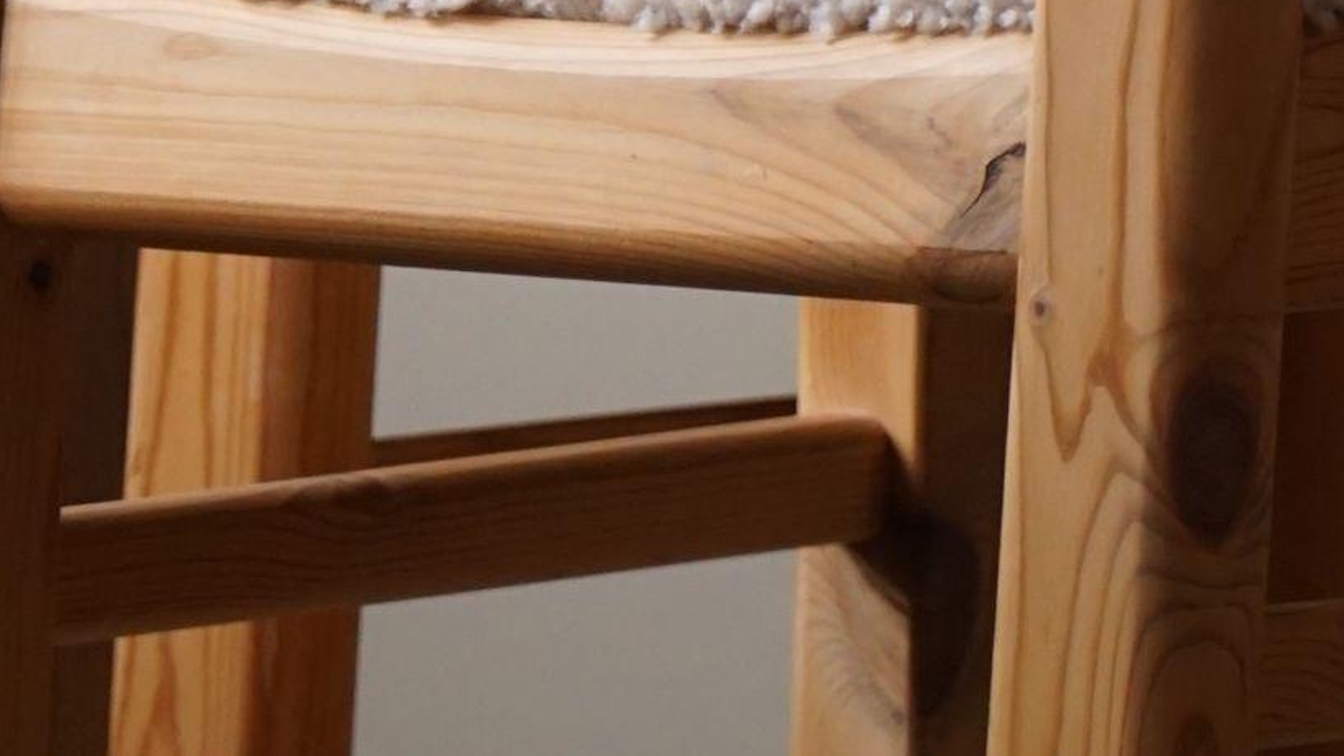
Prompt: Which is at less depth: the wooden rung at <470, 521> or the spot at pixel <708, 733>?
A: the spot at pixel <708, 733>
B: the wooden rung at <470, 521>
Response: B: the wooden rung at <470, 521>

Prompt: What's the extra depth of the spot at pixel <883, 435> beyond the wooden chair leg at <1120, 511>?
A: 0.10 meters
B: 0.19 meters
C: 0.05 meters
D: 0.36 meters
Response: D: 0.36 meters

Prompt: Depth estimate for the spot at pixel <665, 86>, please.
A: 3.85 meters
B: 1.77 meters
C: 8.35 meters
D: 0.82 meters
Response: B: 1.77 meters

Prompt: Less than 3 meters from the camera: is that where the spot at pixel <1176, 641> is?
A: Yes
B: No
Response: A: Yes

